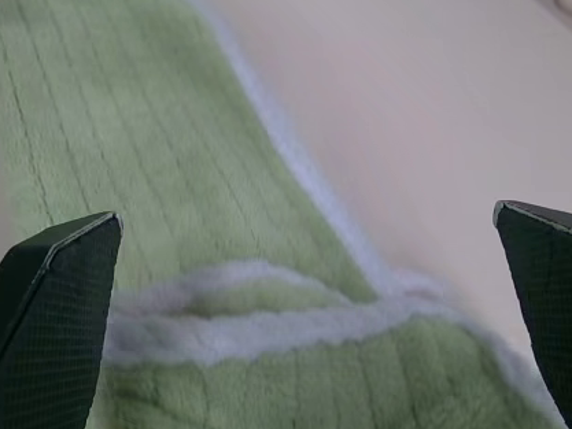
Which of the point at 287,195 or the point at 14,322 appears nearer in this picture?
the point at 14,322

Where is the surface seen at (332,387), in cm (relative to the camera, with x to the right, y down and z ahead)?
(1.1, 4.2, 13.4)

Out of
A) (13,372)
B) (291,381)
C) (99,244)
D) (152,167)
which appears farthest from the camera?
(152,167)

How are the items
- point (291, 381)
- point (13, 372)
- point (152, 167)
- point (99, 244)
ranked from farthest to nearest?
1. point (152, 167)
2. point (291, 381)
3. point (99, 244)
4. point (13, 372)

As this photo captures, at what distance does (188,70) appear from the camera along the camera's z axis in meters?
0.224

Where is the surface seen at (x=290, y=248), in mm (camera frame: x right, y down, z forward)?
(1, 11, 173)

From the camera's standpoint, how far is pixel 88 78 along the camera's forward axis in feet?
0.662

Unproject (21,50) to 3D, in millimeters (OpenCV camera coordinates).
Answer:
(-103, -64, 202)

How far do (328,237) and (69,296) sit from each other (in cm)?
11.6

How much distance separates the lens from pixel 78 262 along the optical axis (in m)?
0.080

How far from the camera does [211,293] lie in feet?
0.490

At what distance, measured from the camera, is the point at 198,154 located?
0.192 m

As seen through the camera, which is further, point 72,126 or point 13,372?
point 72,126

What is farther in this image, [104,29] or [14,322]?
[104,29]

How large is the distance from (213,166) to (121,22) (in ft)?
0.303

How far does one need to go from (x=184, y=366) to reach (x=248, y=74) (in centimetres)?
14.9

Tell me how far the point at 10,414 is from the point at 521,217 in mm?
84

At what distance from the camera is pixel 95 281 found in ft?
0.291

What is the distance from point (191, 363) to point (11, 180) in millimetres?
87

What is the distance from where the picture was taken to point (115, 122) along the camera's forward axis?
19.0cm

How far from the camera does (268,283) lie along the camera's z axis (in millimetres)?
159

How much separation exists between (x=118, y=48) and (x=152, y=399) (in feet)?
0.510

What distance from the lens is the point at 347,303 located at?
0.530 feet
